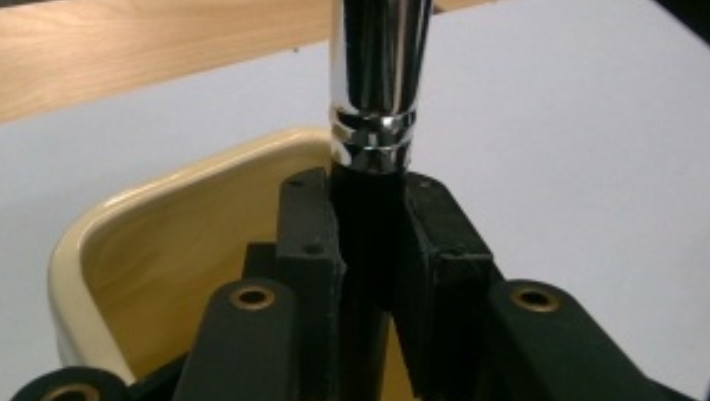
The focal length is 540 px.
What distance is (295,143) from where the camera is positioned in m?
0.134

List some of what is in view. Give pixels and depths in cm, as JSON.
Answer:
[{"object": "makeup brush", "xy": [379, 63], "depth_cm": 8.1}]

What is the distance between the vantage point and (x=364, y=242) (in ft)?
0.308

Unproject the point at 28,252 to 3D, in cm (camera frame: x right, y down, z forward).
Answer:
(-13.5, 2.2, 20.9)

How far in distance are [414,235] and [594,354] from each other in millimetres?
32

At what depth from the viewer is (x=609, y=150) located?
386 mm

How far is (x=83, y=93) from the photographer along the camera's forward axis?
277mm

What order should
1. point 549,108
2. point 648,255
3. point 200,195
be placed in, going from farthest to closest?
1. point 549,108
2. point 648,255
3. point 200,195

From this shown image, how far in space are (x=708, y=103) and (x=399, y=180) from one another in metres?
0.471

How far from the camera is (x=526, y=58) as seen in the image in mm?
418

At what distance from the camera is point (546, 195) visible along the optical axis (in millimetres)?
339

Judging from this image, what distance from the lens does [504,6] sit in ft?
1.480

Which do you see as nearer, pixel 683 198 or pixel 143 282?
pixel 143 282

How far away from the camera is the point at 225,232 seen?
143 millimetres

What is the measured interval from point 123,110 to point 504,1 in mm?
330

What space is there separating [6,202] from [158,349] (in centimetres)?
10.8

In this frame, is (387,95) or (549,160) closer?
(387,95)

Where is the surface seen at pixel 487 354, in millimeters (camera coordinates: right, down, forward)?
(18, 21, 76)
